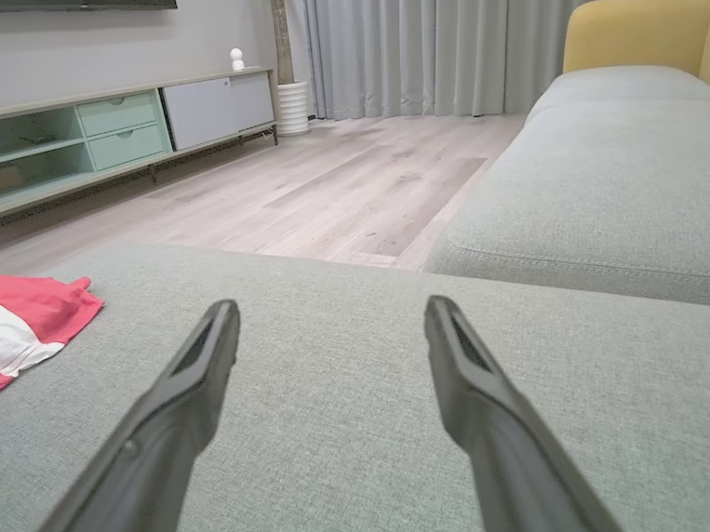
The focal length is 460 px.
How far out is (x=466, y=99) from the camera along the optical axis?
11.122ft

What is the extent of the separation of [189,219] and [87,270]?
1.352 metres

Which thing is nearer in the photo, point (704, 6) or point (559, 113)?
point (559, 113)

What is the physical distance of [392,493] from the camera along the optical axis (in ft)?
0.685

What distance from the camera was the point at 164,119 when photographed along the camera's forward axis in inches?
87.65

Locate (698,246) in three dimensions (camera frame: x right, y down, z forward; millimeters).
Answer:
(361, -20, 500)

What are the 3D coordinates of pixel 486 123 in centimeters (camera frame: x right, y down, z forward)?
(84.1, -91.9, 303.3)

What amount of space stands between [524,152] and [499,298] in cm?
60.1

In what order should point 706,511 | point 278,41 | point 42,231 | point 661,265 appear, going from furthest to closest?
point 278,41
point 42,231
point 661,265
point 706,511

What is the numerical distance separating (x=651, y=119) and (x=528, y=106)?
2.444 meters

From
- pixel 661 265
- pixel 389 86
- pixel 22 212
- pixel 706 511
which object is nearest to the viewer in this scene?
pixel 706 511

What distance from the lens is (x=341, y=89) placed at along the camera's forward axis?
12.345 feet

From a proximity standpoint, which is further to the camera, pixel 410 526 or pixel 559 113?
pixel 559 113

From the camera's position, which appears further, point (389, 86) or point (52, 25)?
point (389, 86)

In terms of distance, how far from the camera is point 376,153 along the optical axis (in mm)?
2537

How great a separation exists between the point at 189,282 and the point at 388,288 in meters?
0.197

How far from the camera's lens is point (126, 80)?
2.338 m

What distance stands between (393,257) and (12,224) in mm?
1765

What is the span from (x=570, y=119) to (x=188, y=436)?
1.222 metres

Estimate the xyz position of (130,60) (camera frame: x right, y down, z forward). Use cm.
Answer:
(-117.8, -108.1, 235.5)

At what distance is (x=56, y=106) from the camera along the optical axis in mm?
1774

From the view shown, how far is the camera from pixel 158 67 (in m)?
2.509

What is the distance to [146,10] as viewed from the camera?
2406mm
